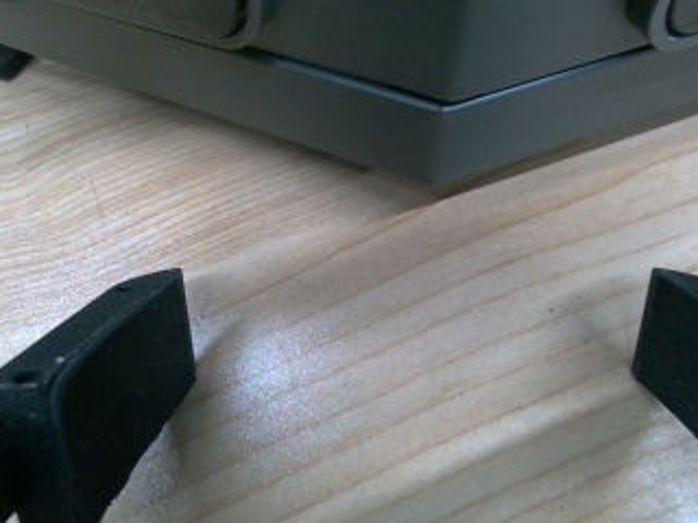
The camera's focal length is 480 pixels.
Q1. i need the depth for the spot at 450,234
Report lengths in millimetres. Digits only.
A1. 145

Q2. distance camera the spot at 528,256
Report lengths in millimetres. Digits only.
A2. 141

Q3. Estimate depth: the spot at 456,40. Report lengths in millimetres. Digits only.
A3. 83

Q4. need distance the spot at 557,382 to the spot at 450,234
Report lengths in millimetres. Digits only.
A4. 52

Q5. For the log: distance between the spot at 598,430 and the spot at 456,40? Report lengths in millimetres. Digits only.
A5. 98

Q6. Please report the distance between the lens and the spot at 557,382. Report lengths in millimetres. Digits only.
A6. 122

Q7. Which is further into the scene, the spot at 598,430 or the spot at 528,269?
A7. spot at 528,269

